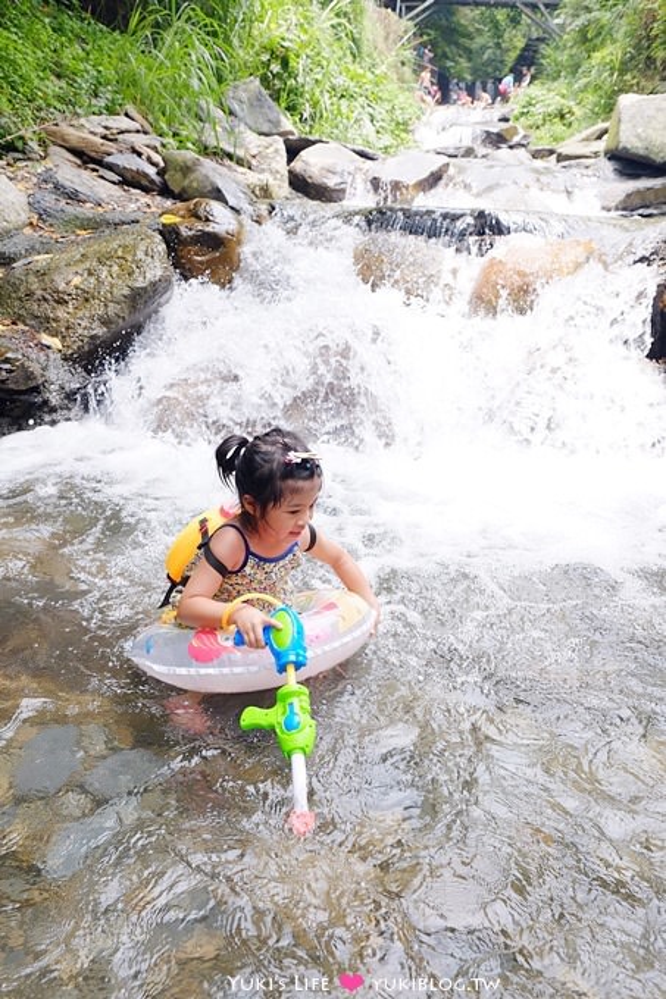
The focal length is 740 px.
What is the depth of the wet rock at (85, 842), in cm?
170.5
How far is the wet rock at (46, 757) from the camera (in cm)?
194.4
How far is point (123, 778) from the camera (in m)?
1.917
